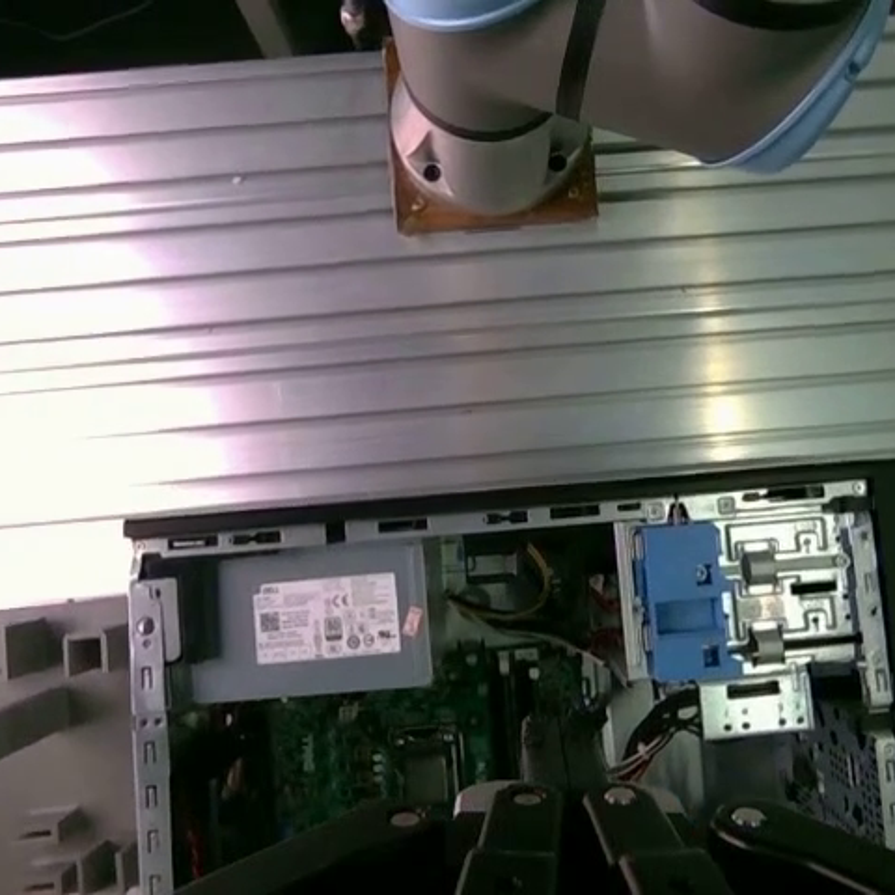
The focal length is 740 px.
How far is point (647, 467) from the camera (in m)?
0.570
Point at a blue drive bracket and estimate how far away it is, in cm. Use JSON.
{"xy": [685, 586], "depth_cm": 39.2}
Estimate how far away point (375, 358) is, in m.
0.574
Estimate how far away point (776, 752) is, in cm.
55.4
